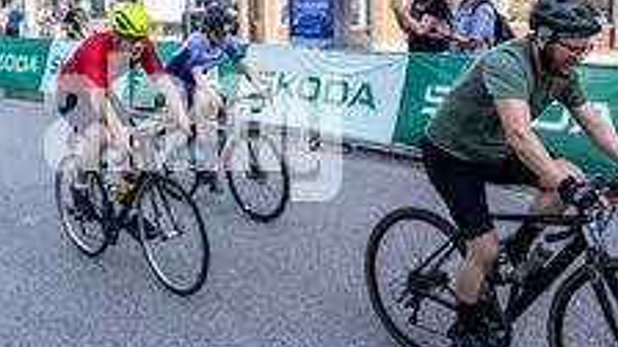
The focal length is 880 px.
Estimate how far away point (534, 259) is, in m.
3.98
